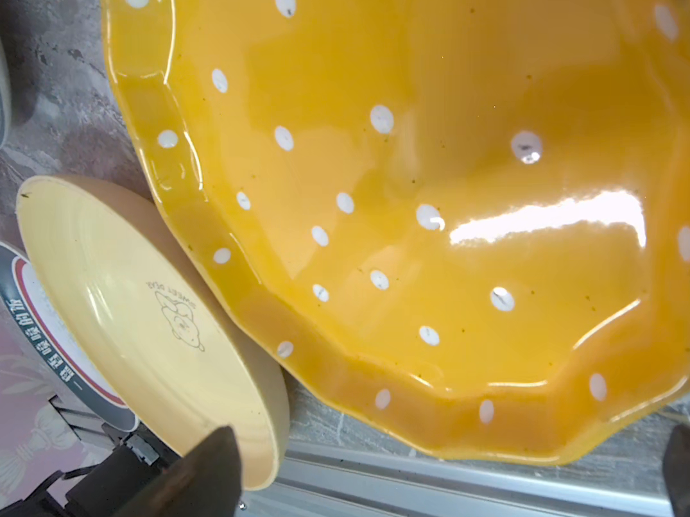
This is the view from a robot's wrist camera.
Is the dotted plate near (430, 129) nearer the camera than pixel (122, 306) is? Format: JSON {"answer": true}
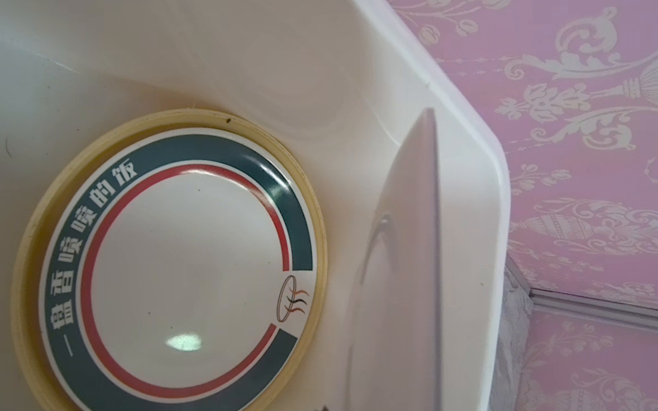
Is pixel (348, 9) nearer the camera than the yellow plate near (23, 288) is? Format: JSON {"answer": true}
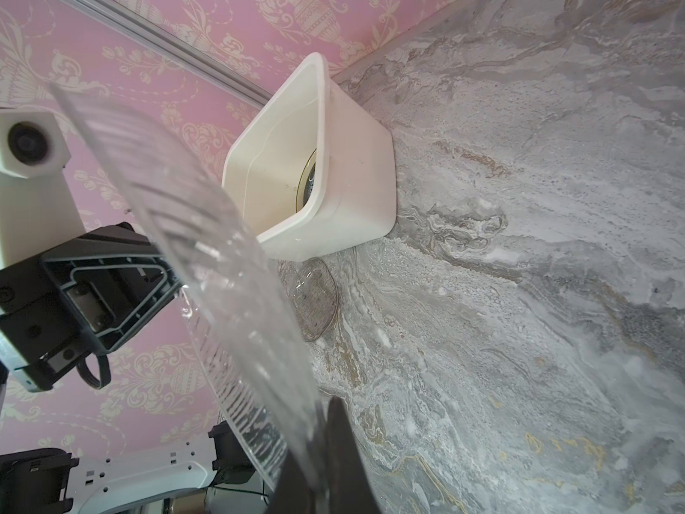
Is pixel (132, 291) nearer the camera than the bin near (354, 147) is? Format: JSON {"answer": true}
